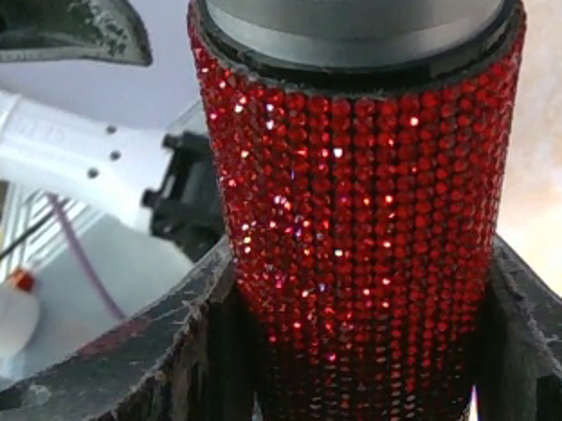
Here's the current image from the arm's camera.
(1) In this photo, does point column 62, row 90 lie less than 25 inches from the point the shot was taken from?
Solution: No.
(2) I want to know how far point column 341, row 54 is from the camera. Report lengths in inches.
Solution: Estimated at 2.9 inches.
(3) How far off is point column 442, row 126 from whoever took this picture? Report lengths in inches.
Solution: It's roughly 3.1 inches from the lens.
(4) Which is nearest the camera out of point column 45, row 241 and point column 418, row 202?
Solution: Point column 418, row 202 is closer.
(5) depth from camera for point column 323, row 250
Report lengths in inches.
Solution: Approximately 3.6 inches.
(6) What's the range from the camera to point column 402, row 349? Report lengths in inches.
Solution: Somewhere near 3.5 inches.
(7) Tell me how far it is between point column 418, row 202 and point column 62, row 90. Report lengths in inches.
Solution: I get 33.5 inches.
